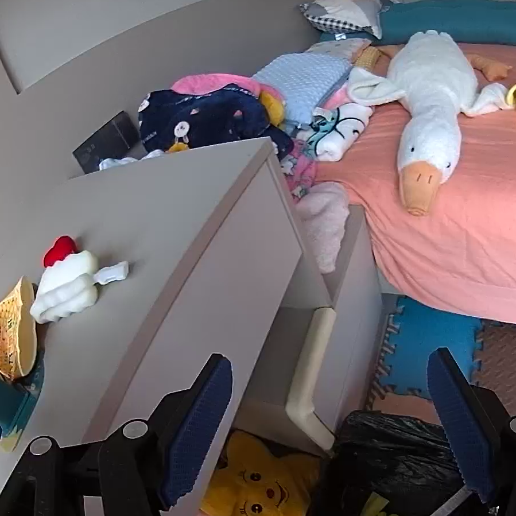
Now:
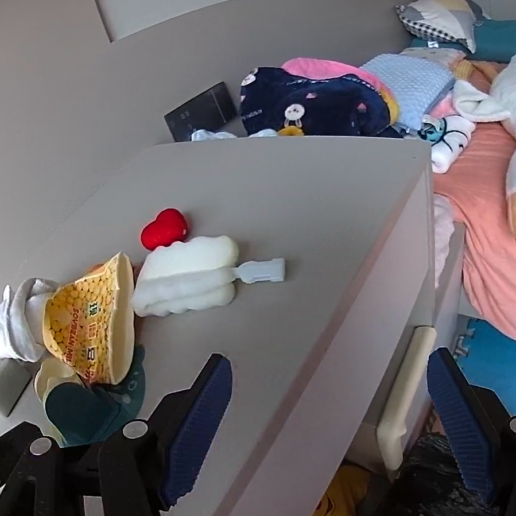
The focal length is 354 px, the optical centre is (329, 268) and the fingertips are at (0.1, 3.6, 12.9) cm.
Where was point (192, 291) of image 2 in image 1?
[66, 297]
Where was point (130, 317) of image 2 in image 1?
[32, 325]
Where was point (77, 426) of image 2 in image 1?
[2, 414]
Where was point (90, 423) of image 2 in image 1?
[10, 410]
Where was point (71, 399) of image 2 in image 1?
out of view
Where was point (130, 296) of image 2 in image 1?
[30, 308]
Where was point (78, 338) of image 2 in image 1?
[1, 348]
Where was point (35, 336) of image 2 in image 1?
out of view
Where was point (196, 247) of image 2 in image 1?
[67, 263]
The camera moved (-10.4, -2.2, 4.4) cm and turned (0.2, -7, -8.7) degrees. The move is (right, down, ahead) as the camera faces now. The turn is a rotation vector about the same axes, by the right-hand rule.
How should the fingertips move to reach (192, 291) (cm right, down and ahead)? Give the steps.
In image 1: (66, 297)
Lens distortion: too large to triangulate
Estimated depth ≈ 22.5 cm
Right of the camera ≈ -9.2 cm
Down from the camera ≈ 1.6 cm
From the fingertips = (right, down, depth) - fingertips = (-9.2, 1.6, 22.5) - (0.1, 3.6, 12.9) = (-9.3, -2.0, 9.6) cm
Between the fingers? no
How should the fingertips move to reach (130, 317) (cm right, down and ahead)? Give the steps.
In image 1: (32, 325)
Lens distortion: too large to triangulate
Estimated depth ≈ 22.5 cm
Right of the camera ≈ -14.4 cm
Down from the camera ≈ 3.6 cm
From the fingertips = (right, down, depth) - fingertips = (-14.4, 3.6, 22.5) - (0.1, 3.6, 12.9) = (-14.5, 0.0, 9.6) cm
Between the fingers? no
